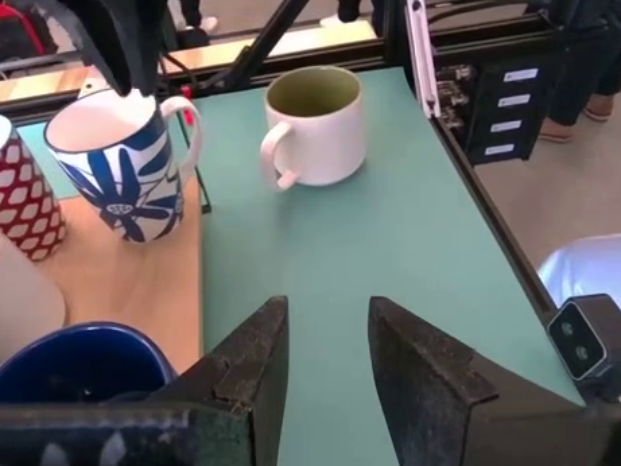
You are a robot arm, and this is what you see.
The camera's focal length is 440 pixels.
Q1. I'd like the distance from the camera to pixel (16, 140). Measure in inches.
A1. Close to 12.4 in.

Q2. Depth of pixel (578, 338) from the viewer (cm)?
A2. I'd estimate 29.0 cm.

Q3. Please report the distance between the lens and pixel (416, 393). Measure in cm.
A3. Somewhere near 7.5 cm.

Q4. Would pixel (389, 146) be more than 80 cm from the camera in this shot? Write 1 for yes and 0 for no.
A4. 0

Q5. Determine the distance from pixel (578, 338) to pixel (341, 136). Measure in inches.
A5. Around 9.9 in.

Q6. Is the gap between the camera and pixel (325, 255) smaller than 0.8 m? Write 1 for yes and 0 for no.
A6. 1

